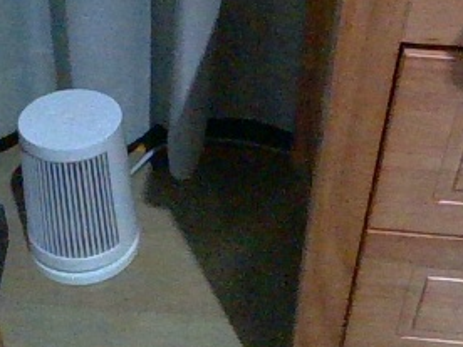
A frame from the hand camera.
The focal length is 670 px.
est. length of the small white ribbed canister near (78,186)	22.6 cm.
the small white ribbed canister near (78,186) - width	12.2 cm.
